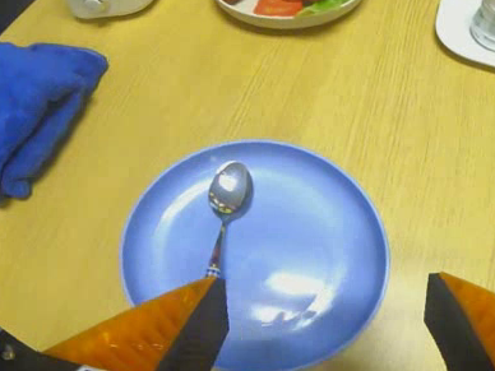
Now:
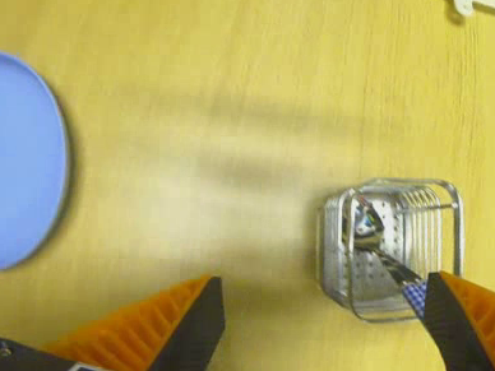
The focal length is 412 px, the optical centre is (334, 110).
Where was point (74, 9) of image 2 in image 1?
[343, 110]
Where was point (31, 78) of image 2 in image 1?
[311, 176]
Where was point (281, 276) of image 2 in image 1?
out of view
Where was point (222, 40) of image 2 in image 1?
out of view
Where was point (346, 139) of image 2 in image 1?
out of view
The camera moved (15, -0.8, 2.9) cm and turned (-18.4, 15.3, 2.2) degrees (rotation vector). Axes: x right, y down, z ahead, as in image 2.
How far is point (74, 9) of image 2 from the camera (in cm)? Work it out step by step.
In image 1: (343, 110)
Lens distortion: too large to triangulate
Estimated depth: about 31.4 cm
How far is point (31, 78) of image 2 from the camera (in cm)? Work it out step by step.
In image 1: (311, 176)
Lens distortion: too large to triangulate
Estimated depth: about 26.9 cm
